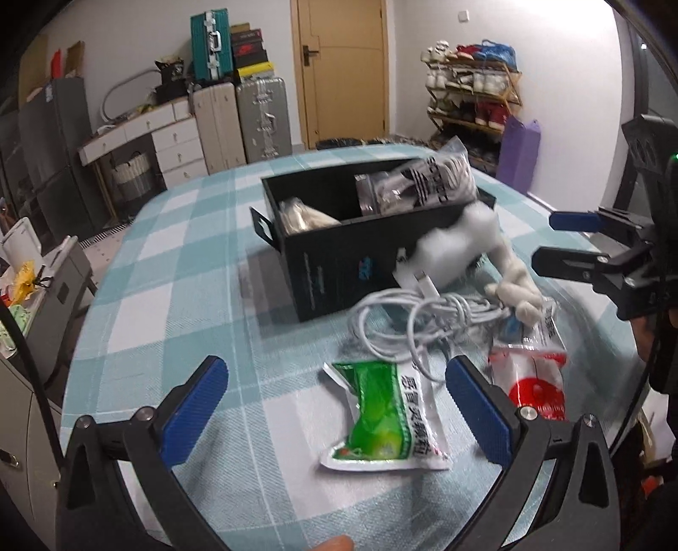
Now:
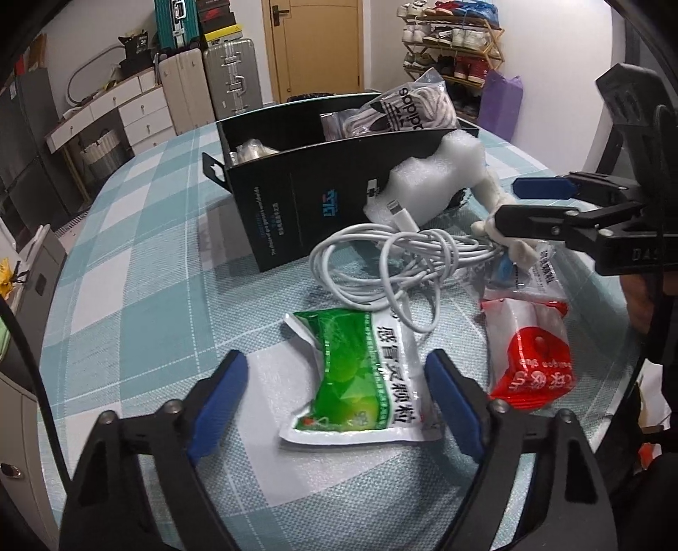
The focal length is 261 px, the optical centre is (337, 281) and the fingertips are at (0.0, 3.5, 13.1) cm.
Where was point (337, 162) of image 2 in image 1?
[374, 235]
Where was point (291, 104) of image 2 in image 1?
[330, 164]
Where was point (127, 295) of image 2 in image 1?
[170, 327]
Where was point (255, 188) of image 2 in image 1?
[304, 254]
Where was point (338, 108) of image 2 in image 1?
[371, 170]
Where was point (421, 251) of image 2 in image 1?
[440, 313]
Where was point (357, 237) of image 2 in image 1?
[389, 301]
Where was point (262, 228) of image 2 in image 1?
[307, 286]
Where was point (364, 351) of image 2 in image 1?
[390, 396]
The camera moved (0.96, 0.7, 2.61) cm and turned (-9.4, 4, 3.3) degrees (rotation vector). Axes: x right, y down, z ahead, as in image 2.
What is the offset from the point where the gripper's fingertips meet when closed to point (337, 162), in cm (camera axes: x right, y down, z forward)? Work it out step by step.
In image 1: (374, 235)
Lens distortion: too large to triangulate
Depth by eye ~ 12.7 cm
Right of the camera ~ 0.0 cm
Down from the camera ~ -6.2 cm
From the fingertips = (right, down, depth) - fingertips = (0.0, -6.2, 12.7) - (0.0, 3.5, 13.1) = (0.0, -9.7, -0.4) cm
Would closing now pinch that exact spot? no
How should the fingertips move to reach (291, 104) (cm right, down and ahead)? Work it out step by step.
In image 1: (330, 164)
Lens distortion: too large to triangulate
Depth by eye ~ 18.5 cm
Right of the camera ~ -4.0 cm
Down from the camera ~ -15.3 cm
From the fingertips = (right, down, depth) - fingertips = (-4.0, -15.3, 18.5) - (0.0, 3.5, 13.1) = (-4.0, -18.8, 5.4) cm
Would closing now pinch that exact spot? no
